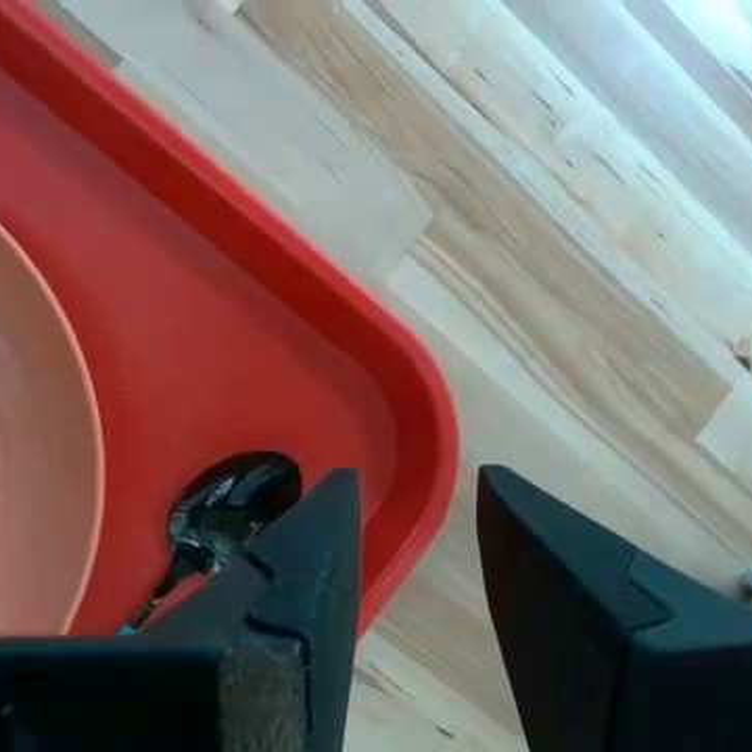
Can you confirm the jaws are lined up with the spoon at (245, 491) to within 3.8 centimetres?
no

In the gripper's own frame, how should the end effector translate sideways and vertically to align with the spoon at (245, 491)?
left 5.4 centimetres; down 7.7 centimetres

